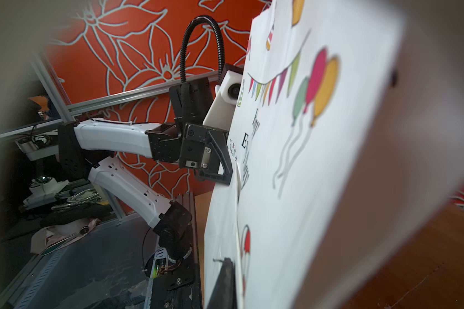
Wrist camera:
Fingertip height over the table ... 344 mm
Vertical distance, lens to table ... 430 mm
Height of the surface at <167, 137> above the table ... 342 mm
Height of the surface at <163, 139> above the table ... 340 mm
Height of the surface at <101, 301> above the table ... 0 mm
